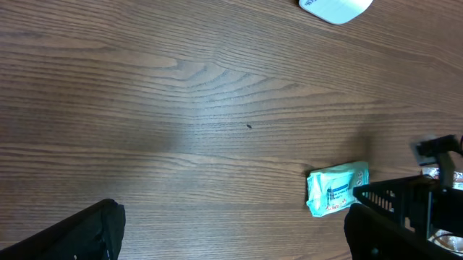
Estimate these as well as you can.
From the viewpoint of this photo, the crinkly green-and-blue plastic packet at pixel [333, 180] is 0.385 m away.
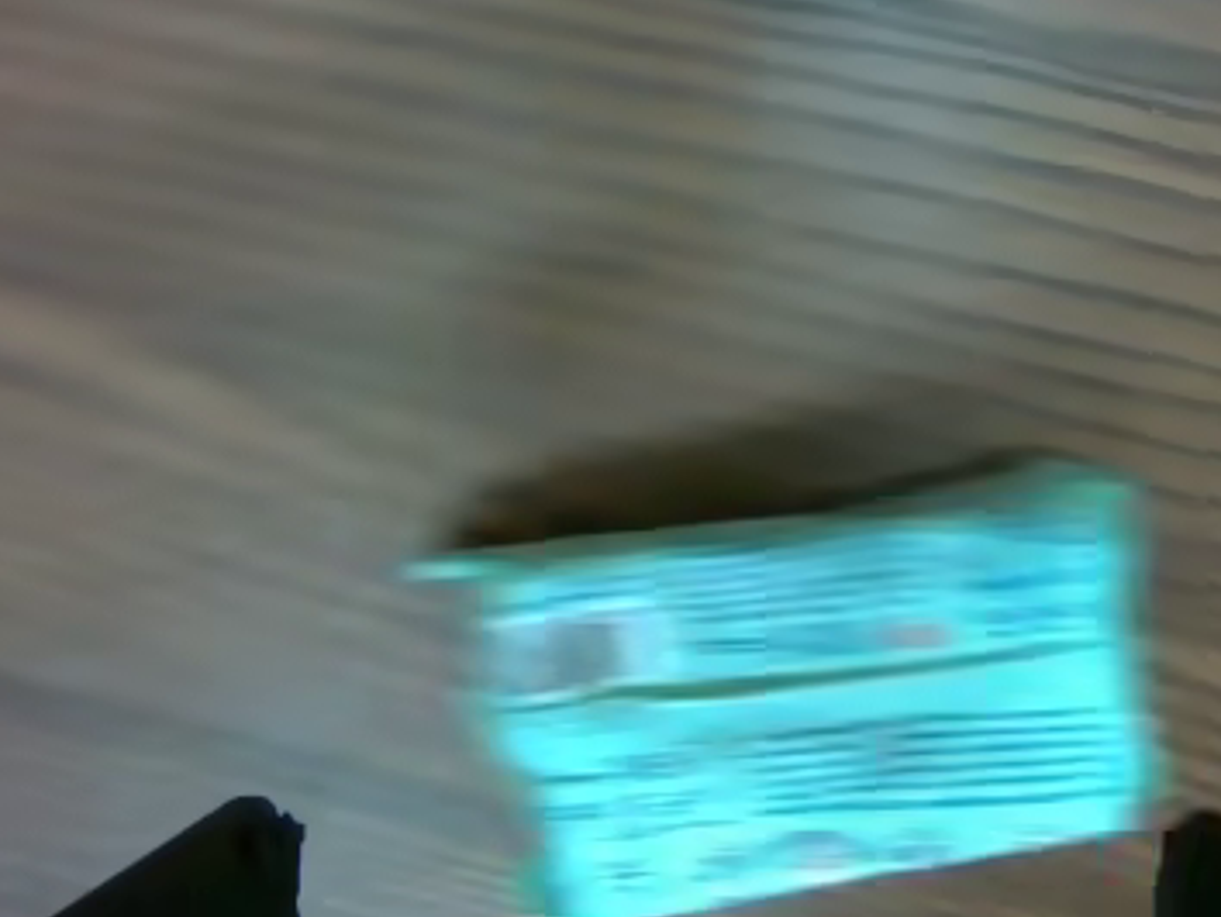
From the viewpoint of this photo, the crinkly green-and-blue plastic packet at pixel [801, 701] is 0.193 m away.
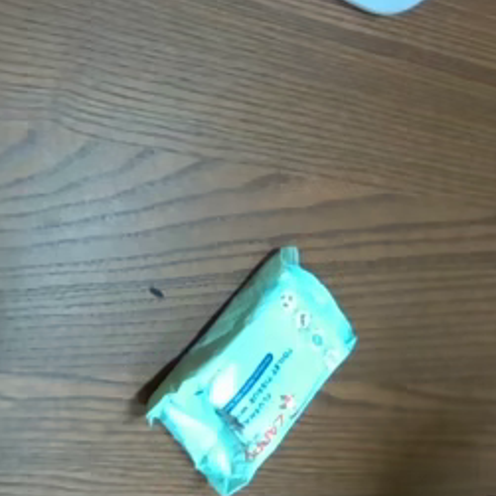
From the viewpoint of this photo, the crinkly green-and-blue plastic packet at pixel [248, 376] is 0.341 m away.
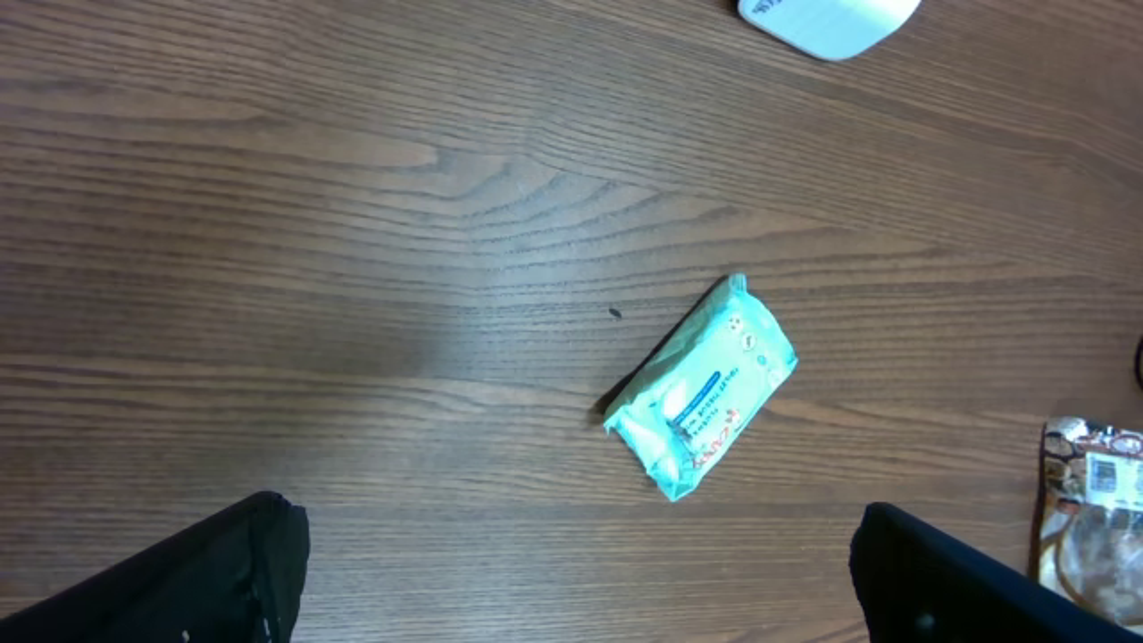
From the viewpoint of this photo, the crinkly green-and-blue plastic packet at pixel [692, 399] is 0.337 m away.
